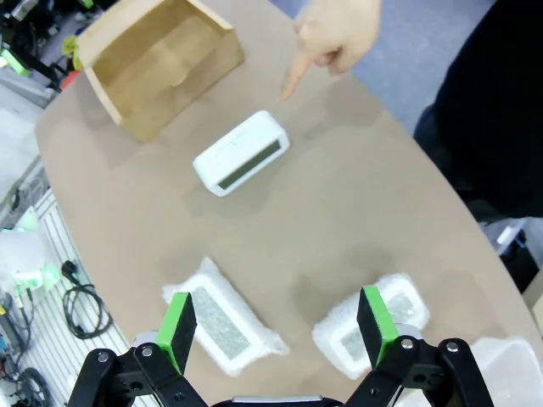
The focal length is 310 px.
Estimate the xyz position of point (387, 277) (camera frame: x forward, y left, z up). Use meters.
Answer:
(0.399, -0.158, -0.093)

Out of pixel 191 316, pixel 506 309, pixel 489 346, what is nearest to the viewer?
pixel 191 316

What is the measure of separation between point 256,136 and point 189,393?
14.59 inches

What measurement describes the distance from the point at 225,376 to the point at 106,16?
75.5 centimetres

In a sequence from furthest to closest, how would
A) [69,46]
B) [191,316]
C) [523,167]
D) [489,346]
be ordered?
[69,46] > [523,167] > [489,346] > [191,316]

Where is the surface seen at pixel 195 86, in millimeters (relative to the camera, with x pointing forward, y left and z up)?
(486, 129, 210)

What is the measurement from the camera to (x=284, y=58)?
1.661 ft

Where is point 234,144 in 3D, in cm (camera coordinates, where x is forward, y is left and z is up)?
(41.7, 5.1, 9.0)

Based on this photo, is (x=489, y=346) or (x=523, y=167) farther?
(x=523, y=167)

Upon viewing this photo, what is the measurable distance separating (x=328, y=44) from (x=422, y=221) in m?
0.304

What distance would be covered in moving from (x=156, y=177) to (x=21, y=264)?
47.0 cm

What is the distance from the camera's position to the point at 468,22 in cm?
141.2

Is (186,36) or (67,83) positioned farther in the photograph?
(67,83)

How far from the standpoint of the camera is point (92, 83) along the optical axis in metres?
0.455

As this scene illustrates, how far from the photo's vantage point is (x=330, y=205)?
46.1cm

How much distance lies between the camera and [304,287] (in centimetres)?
44.9

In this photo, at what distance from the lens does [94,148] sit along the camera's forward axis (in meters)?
0.535

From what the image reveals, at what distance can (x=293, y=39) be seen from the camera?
51.1cm

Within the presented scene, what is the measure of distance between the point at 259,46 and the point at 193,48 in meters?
0.130

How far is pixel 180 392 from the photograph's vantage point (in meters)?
0.077

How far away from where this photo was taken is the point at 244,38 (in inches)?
20.64

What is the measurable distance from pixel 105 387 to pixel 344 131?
18.39 inches
